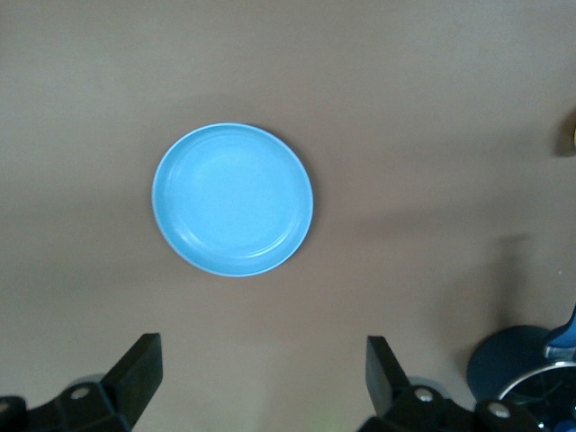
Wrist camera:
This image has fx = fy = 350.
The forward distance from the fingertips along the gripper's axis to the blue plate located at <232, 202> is 11.4 in.
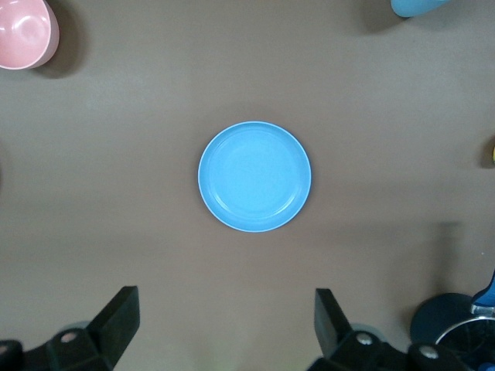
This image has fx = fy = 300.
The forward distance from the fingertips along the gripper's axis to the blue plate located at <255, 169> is 15.0 in.
